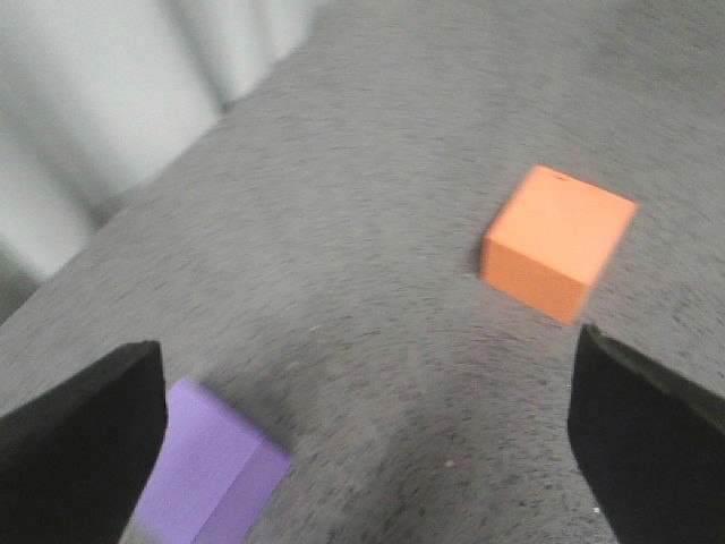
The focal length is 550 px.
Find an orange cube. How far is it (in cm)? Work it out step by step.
Position in the image: (549, 243)
Edge pixels: (518, 298), (583, 182)
Size in the image = √((583 - 518)² + (298 - 182)²) = 133 px
Real size ≈ 8.0 cm
Depth = focal length · real size / size in the image = 550 · 8.0 / 133 = 33.1 cm
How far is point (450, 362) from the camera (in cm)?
34.5
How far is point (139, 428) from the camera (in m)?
0.087
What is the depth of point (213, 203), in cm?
44.1
